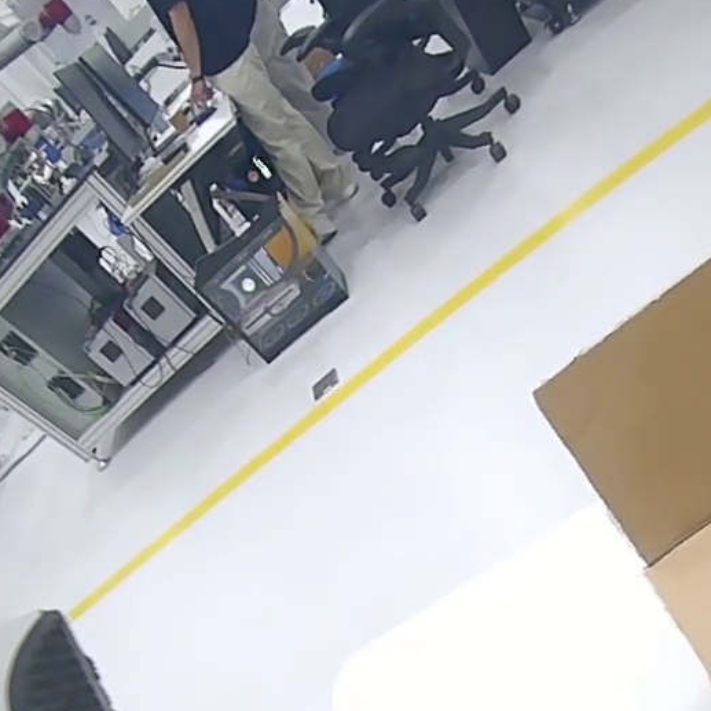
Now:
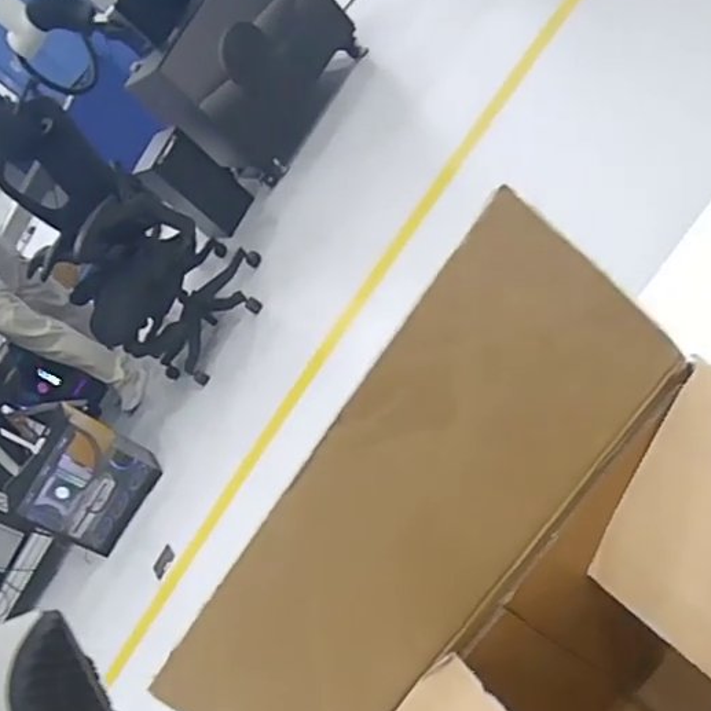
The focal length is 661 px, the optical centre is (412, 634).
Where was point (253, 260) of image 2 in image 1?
[511, 105]
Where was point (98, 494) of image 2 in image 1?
[280, 297]
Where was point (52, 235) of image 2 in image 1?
[320, 16]
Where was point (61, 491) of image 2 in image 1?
[247, 283]
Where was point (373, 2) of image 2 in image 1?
out of view
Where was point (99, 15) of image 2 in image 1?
out of view
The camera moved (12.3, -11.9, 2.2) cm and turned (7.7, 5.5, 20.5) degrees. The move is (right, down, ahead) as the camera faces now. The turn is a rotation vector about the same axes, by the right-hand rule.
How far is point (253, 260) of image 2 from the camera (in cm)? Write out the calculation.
In image 1: (511, 105)
Lens distortion: too large to triangulate
Depth ≈ 283.6 cm
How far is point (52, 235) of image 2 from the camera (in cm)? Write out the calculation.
In image 1: (320, 16)
Lens distortion: too large to triangulate
Depth ≈ 313.2 cm
